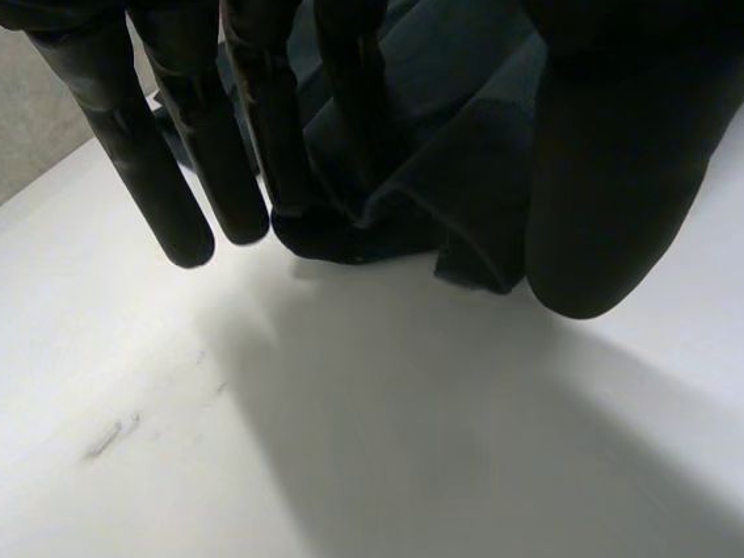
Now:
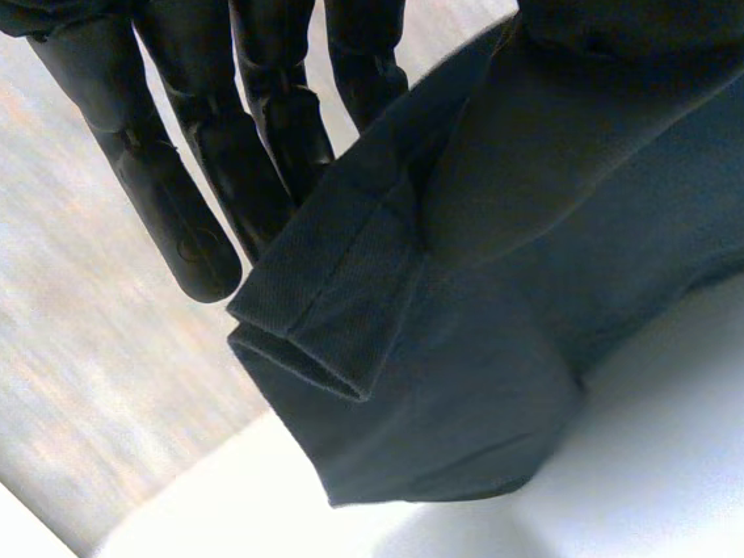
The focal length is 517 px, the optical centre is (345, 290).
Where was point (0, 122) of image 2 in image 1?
out of view
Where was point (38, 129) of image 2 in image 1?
out of view
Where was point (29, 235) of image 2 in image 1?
out of view
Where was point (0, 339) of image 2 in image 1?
out of view
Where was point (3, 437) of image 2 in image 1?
out of view
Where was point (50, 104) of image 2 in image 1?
out of view
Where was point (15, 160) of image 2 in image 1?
out of view
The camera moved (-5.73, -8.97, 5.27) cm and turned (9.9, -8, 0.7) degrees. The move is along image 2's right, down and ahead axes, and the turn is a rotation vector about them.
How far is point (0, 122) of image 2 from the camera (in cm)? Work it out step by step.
Match in image 1: out of view, so can't triangulate
Estimated depth ≈ 53.6 cm
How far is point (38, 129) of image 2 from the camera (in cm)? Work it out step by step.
Match in image 1: out of view, so can't triangulate
Estimated depth ≈ 54.9 cm
